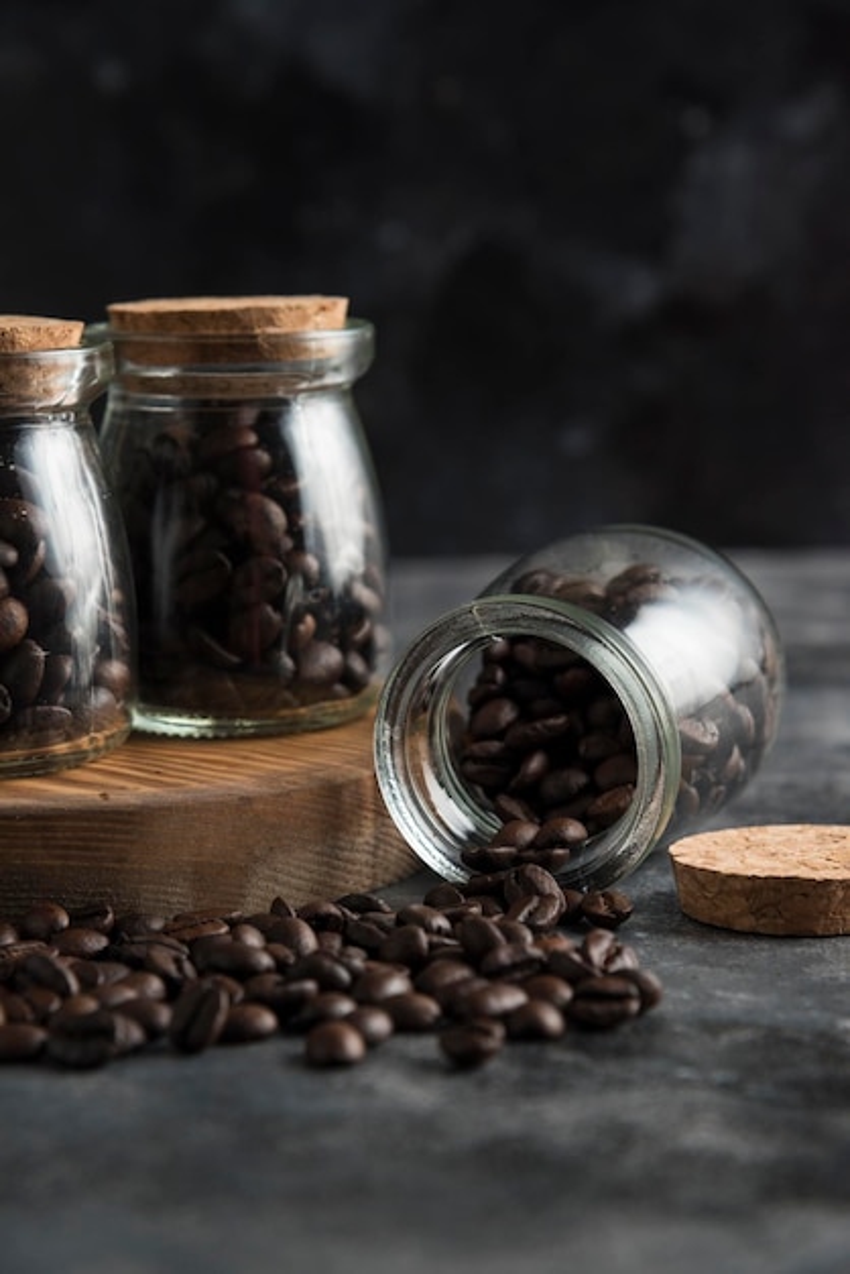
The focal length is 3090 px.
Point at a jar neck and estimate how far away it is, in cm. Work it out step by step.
Position in the image: (436, 713)
Endpoints: (379, 717), (680, 758)
Size in pixels = sqrt((680 - 379)^2 + (758 - 717)^2) = 304 px
Physical size ≈ 5.7 cm
Distance = focal length * physical size / size in pixels = 3090 * 5.7 / 304 = 57.9 cm
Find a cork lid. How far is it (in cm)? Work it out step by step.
Position in the image: (222, 330)
Endpoints: (110, 336), (344, 322)
Size in pixels = sqrt((344 - 110)^2 + (336 - 322)^2) = 234 px
Physical size ≈ 4.5 cm
Distance = focal length * physical size / size in pixels = 3090 * 4.5 / 234 = 59.4 cm
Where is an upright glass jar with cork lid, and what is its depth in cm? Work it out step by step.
Position in the image: (247, 511)
Endpoints: (226, 300), (271, 731)
Size in pixels = sqrt((271 - 226)^2 + (731 - 300)^2) = 433 px
Physical size ≈ 8.4 cm
Distance = focal length * physical size / size in pixels = 3090 * 8.4 / 433 = 59.9 cm
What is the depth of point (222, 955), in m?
0.520
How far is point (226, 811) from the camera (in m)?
0.561
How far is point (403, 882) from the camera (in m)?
0.600
